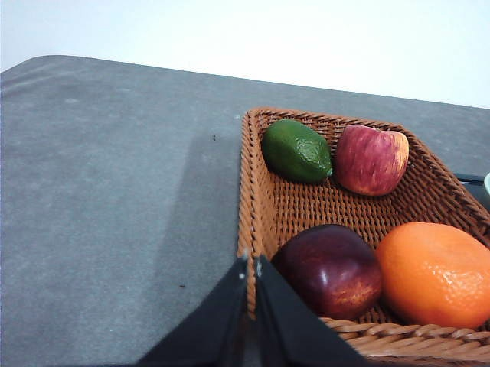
Where would the red-yellow apple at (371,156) be in the camera's coordinate system (x forward, y right, z down)? Give x, y, z in cm. Answer: (33.2, 11.1, -2.5)
